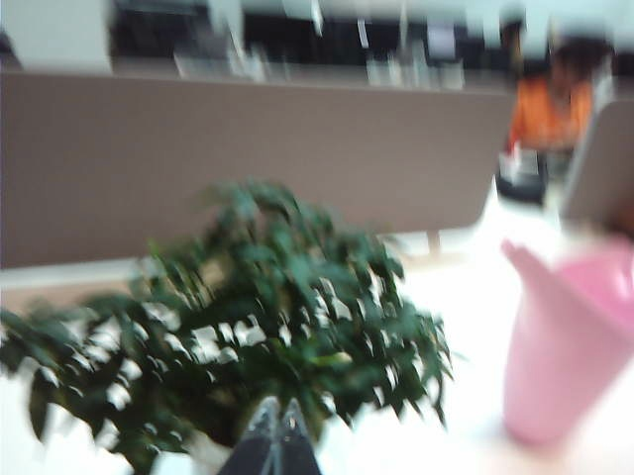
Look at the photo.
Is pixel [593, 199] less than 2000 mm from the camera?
Yes
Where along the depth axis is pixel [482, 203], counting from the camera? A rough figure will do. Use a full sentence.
Along the camera's viewing axis, pixel [482, 203] is 903 mm out.
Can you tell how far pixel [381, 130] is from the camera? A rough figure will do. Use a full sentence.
Measured from the camera, pixel [381, 130] is 762 mm away.
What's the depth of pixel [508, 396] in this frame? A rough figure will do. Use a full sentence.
The estimated depth of pixel [508, 396] from the camera is 492 mm.
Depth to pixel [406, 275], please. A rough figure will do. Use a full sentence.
From the look of it, pixel [406, 275] is 843 mm from the camera.
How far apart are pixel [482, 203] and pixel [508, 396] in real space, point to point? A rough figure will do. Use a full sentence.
The distance of pixel [482, 203] from pixel [508, 396] is about 491 mm.
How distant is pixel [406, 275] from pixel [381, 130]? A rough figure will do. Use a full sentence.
Going straight from pixel [381, 130] to pixel [406, 275] covers 272 mm.
